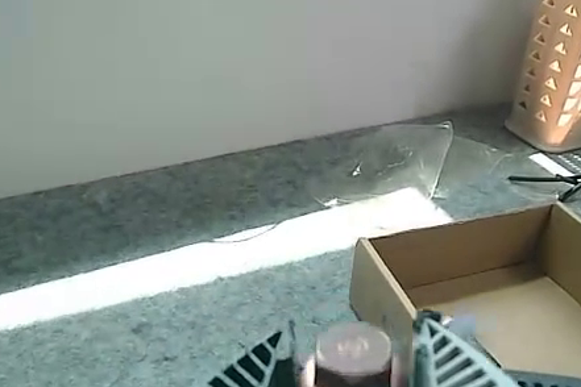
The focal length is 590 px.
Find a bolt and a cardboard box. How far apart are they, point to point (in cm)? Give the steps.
Bolt: at (352, 352), depth ≈ 11.8 cm
Cardboard box: at (560, 306), depth ≈ 39.4 cm
Gap across the image ≈ 15.0 cm
Depth gap = 39.4 - 11.8 = 27.6 cm
Straight-line distance = √(gap across the image² + depth gap²) = √(15.0² + 27.6²) = 31.4 cm
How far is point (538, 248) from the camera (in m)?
0.421
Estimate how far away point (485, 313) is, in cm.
38.1
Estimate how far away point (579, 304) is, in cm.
39.7
